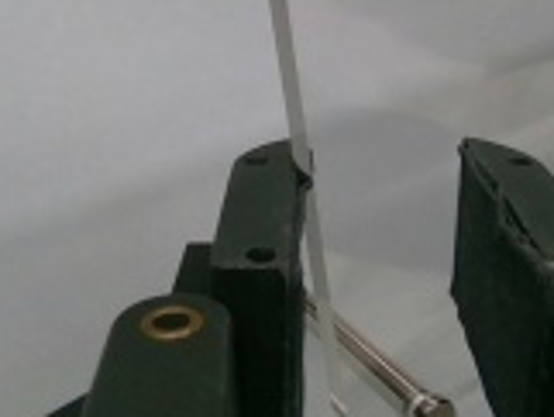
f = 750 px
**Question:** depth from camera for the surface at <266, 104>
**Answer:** 0.202 m

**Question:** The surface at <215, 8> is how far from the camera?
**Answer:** 0.223 m

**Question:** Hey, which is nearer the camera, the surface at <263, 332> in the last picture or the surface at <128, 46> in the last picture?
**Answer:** The surface at <263, 332> in the last picture

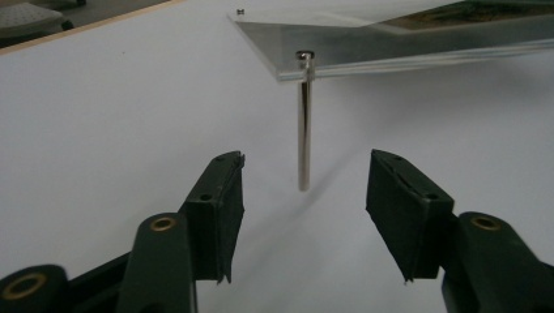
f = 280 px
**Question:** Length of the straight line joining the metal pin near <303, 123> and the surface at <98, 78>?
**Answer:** 0.196 m

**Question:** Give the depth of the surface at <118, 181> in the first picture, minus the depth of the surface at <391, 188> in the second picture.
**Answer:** 0.099 m

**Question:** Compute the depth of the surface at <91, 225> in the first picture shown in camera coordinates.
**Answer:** 0.174 m

